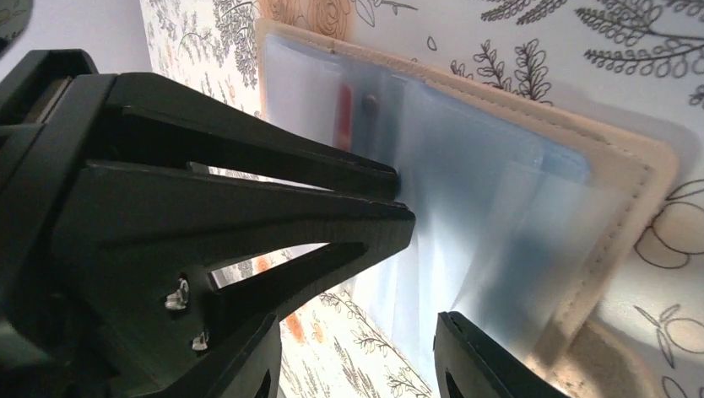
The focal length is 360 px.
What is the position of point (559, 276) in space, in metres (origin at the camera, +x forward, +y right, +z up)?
(0.080, 0.046, -0.017)

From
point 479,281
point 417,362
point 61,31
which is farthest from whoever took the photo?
point 61,31

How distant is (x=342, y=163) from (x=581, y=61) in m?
0.061

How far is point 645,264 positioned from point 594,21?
0.046m

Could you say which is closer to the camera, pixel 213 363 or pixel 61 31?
pixel 213 363

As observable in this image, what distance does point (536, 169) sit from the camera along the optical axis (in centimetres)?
7.8

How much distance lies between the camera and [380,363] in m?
0.164

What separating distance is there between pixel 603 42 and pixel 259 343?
89mm

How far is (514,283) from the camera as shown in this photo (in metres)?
0.089

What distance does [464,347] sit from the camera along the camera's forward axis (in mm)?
72

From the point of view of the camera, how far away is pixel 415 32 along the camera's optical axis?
100 mm

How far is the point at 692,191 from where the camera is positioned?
0.195 ft

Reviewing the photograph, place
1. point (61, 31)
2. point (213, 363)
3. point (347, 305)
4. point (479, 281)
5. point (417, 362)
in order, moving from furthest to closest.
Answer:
point (61, 31) → point (347, 305) → point (417, 362) → point (479, 281) → point (213, 363)

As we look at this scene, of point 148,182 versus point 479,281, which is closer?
point 148,182

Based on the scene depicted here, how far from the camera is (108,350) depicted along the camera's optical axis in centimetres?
7.6

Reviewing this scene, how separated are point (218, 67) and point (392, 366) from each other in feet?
0.703

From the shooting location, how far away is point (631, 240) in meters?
0.068

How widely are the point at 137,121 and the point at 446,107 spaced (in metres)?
0.075

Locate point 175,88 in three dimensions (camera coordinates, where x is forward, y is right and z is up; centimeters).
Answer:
(9.3, -4.5, 2.8)

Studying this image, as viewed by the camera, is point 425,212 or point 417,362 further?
point 417,362

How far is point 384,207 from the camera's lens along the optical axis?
0.098m

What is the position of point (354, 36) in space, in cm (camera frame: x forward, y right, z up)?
(12.1, 0.1, 5.4)
